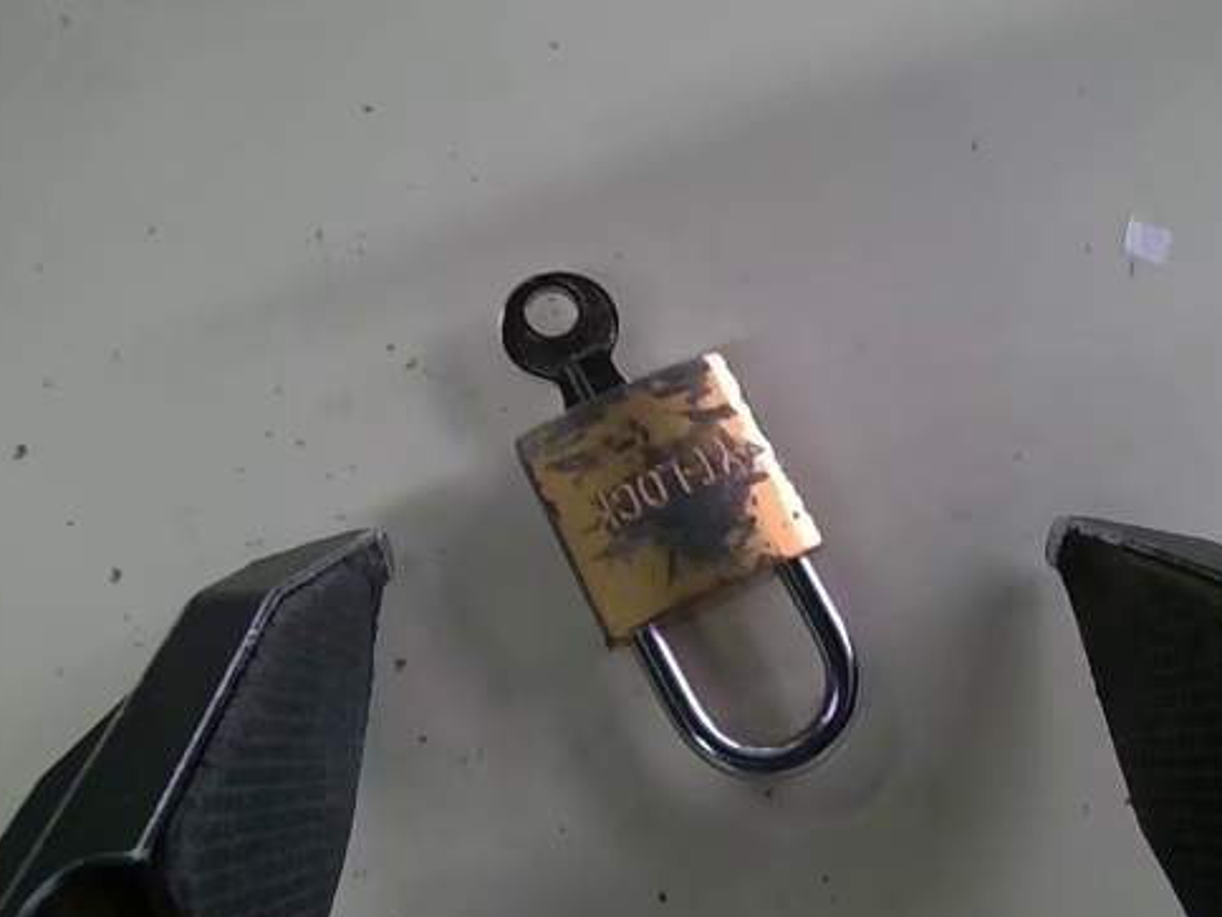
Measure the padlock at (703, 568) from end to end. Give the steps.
Actual size ≈ 6.0 cm
Edge pixels: (560, 273), (801, 768)
Size in pixels = √((801 - 560)² + (768 - 273)²) = 551 px
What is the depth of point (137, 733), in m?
0.063
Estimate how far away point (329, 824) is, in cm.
8.2
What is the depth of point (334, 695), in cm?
8.5
